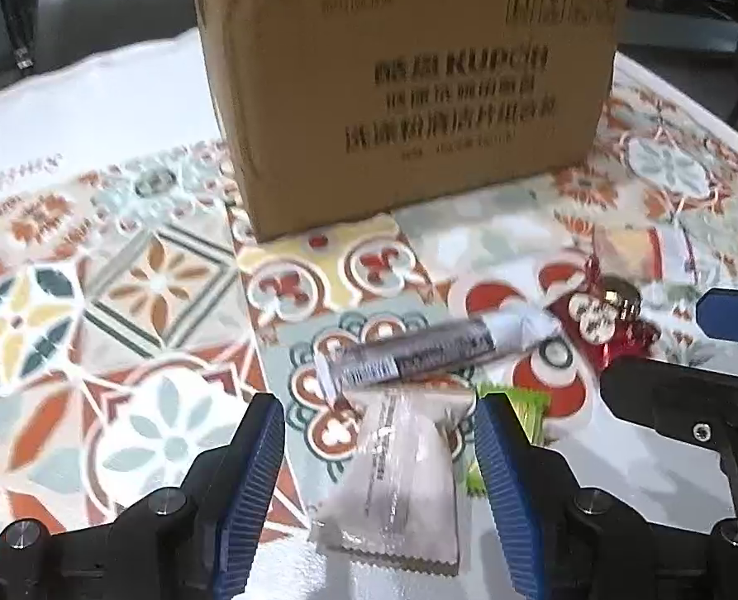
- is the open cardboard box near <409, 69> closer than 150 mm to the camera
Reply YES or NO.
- NO
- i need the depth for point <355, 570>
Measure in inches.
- 6.4 in
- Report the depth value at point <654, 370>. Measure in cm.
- 11.5 cm
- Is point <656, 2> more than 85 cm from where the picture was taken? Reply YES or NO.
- YES
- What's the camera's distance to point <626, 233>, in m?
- 0.263 m
